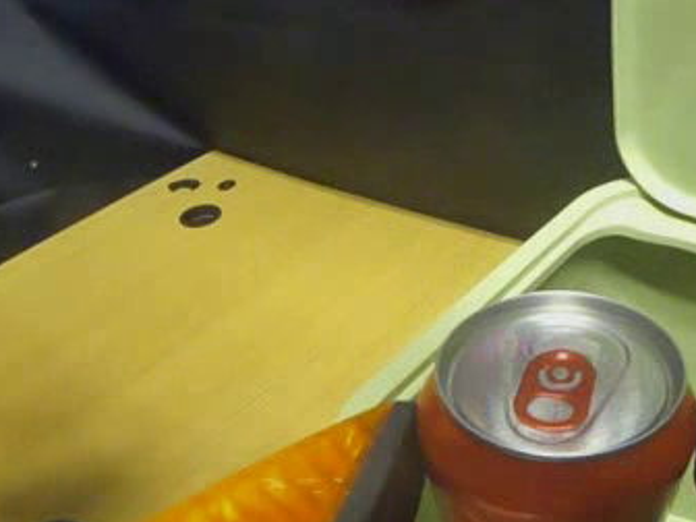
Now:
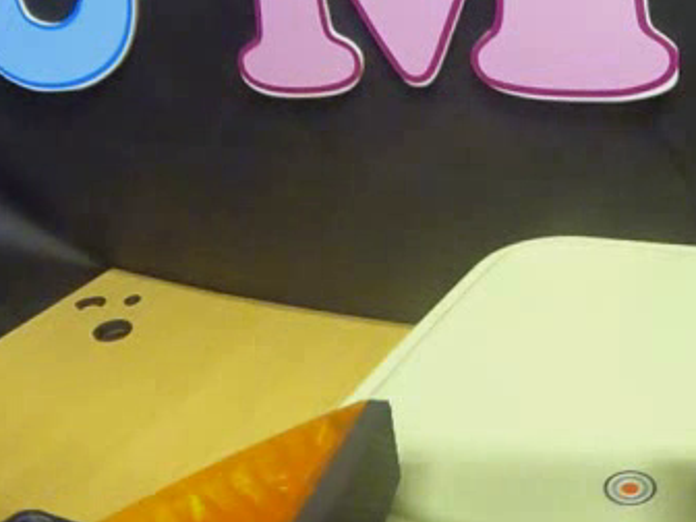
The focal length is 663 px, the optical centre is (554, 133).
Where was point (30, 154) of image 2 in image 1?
[136, 32]
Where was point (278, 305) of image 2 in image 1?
[376, 203]
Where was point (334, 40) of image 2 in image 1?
out of view
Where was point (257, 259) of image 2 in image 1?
[359, 155]
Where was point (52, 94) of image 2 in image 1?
out of view
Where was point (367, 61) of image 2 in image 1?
out of view
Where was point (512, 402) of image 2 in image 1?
hidden
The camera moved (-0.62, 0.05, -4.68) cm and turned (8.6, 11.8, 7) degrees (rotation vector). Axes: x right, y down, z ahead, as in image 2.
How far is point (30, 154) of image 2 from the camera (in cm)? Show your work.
Same point in image 1: (136, 32)
Lens distortion: too large to triangulate
Depth ~ 60.4 cm
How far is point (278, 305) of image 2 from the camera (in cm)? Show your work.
Same point in image 1: (376, 203)
Lens distortion: too large to triangulate
Depth ~ 71.5 cm
